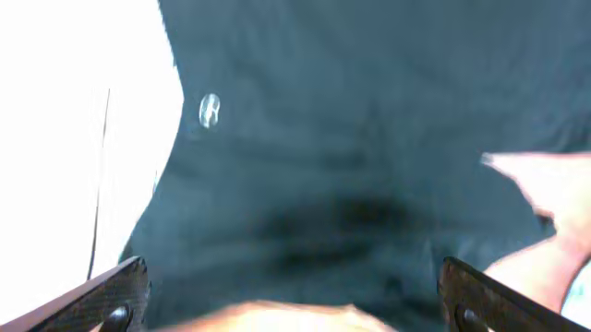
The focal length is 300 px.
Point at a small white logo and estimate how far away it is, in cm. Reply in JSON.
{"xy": [210, 110], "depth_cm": 25.7}
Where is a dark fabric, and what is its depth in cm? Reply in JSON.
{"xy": [370, 158], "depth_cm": 31.0}
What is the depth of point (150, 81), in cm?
23.8
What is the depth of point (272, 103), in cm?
26.8
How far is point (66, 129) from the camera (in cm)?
23.6
